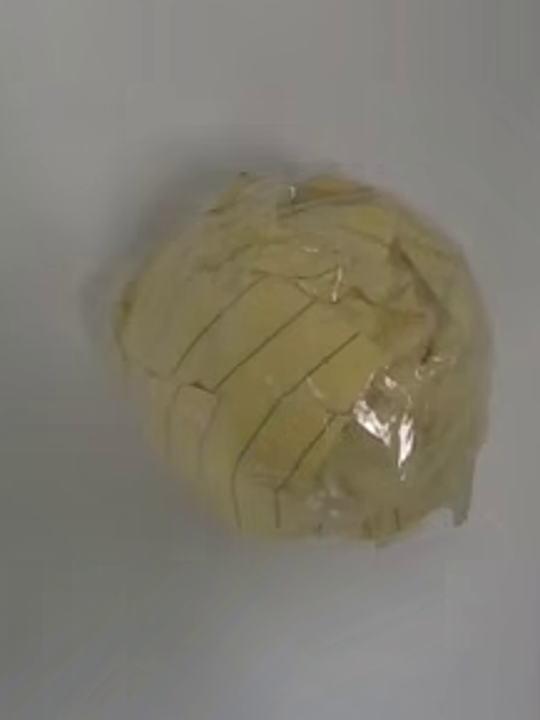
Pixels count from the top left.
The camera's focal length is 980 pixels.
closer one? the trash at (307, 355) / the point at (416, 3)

the trash at (307, 355)

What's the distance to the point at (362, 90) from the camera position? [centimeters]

21.0 centimeters

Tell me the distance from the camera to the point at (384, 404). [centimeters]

15.1 centimeters

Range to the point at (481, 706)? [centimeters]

21.8 centimeters

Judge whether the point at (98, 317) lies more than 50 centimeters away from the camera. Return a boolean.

false

